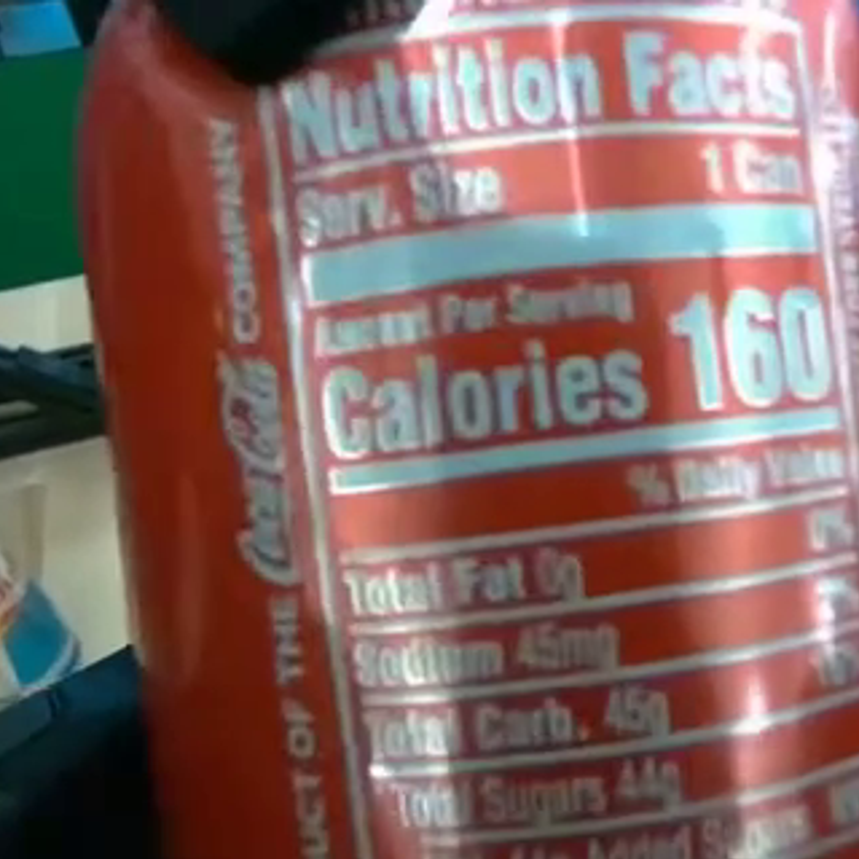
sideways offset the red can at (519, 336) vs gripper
left 1.1 centimeters

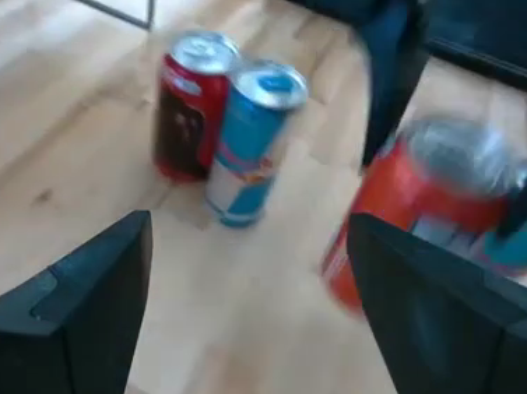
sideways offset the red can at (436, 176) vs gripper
right 9.2 centimeters

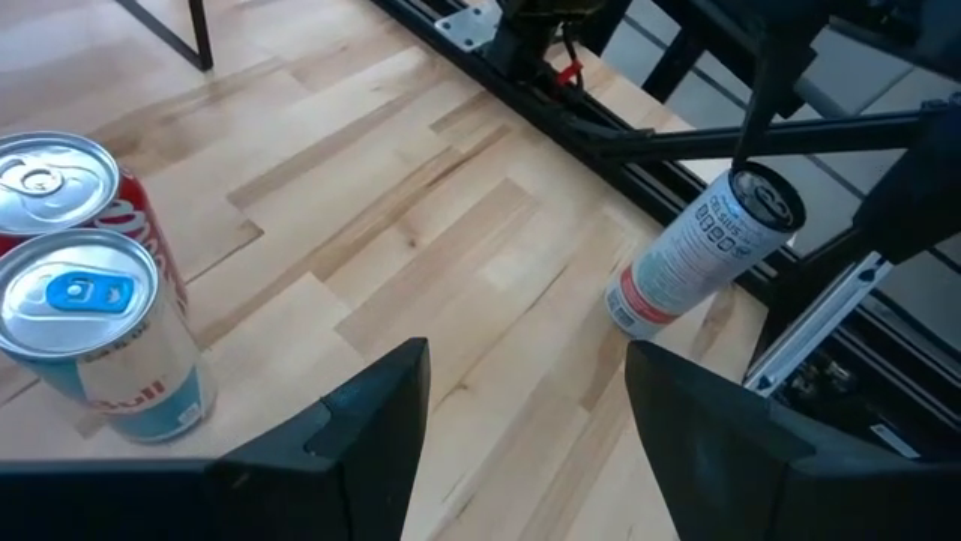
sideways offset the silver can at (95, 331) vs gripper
left 14.6 centimeters

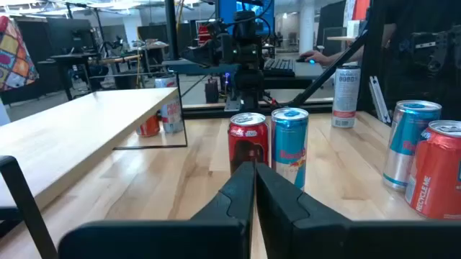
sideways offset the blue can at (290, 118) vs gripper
right 6.8 centimeters

